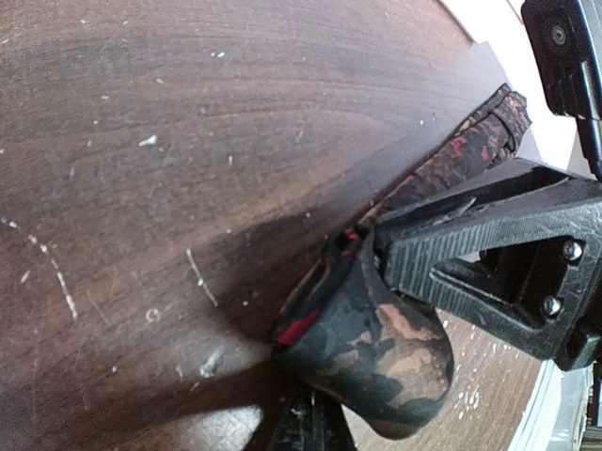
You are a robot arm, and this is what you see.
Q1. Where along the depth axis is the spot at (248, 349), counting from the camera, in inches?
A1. 3.5 inches

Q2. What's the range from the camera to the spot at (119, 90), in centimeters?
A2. 8.0 centimeters

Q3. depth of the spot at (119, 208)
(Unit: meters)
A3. 0.076 meters

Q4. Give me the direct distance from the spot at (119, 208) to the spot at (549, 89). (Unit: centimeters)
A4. 15.4 centimeters

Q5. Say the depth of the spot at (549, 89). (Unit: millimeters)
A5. 90 millimeters

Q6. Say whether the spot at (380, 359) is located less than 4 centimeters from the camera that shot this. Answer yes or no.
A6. no

